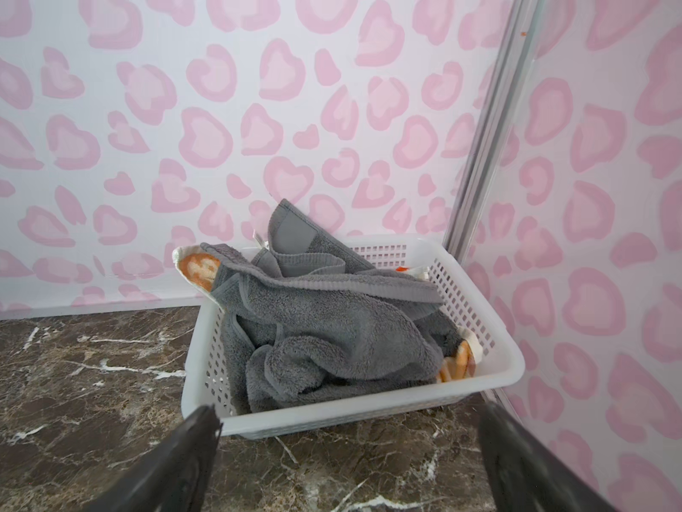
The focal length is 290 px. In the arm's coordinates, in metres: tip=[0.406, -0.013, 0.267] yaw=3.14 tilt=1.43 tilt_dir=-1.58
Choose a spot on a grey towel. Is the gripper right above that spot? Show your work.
Grey towel: at (327, 335)
Where the gripper would land: below the image
Error right in the image ~ -0.010 m
Error up in the image ~ 0.153 m
Image right, in the arm's axes = (cos(yaw), sin(yaw)) = (cos(3.14), sin(3.14)) = (-1.000, 0.002)
Image up, in the arm's axes = (-sin(yaw), cos(yaw)) = (-0.002, -1.000)
Move = error right * image right + error up * image up = -0.010 * (-1.000, 0.002) + 0.153 * (-0.002, -1.000) = (0.010, -0.153) m
Goal = tip + move = (0.406, -0.013) + (0.010, -0.153) = (0.416, -0.166) m
Length of the move = sqrt(0.010**2 + (-0.153)**2) = 0.153 m
Lined up (within 0.02 m)? 0.153 >= 0.02, so no
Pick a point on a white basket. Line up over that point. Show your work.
White basket: at (393, 251)
Where the gripper would land: below the image
Error right in the image ~ 0.094 m
Error up in the image ~ 0.358 m
Image right, in the arm's axes = (cos(yaw), sin(yaw)) = (cos(3.14), sin(3.14)) = (-1.000, 0.002)
Image up, in the arm's axes = (-sin(yaw), cos(yaw)) = (-0.002, -1.000)
Move = error right * image right + error up * image up = 0.094 * (-1.000, 0.002) + 0.358 * (-0.002, -1.000) = (-0.095, -0.358) m
Goal = tip + move = (0.406, -0.013) + (-0.095, -0.358) = (0.311, -0.371) m
Length of the move = sqrt((-0.095)**2 + (-0.358)**2) = 0.370 m
Already lined up (within 0.02 m)? 0.370 >= 0.02, so no
